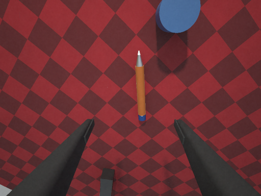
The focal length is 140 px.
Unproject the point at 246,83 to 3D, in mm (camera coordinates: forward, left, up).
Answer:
(224, -189, 25)

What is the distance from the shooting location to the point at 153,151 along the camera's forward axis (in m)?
0.305

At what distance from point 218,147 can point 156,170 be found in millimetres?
147

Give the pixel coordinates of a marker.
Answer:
(140, 88)

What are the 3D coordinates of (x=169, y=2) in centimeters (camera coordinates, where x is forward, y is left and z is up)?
(14.6, -4.1, 10.2)

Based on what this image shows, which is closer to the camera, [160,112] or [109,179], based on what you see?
[160,112]

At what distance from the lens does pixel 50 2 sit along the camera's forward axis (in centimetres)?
19.2

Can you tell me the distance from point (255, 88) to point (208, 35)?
0.125m

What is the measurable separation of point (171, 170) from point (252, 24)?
31.5cm

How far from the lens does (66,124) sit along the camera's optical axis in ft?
0.940

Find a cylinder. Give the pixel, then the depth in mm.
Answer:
(176,14), 151 mm

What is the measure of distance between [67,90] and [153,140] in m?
0.197

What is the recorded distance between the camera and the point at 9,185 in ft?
1.322

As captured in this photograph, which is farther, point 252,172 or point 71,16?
point 252,172

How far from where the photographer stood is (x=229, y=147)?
28.5 centimetres

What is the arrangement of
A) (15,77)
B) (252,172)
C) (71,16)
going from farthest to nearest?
1. (252,172)
2. (15,77)
3. (71,16)

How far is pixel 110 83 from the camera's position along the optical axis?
23.9 cm

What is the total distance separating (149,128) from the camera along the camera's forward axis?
0.911ft

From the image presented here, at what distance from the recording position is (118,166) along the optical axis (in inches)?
13.14

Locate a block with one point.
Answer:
[106, 182]
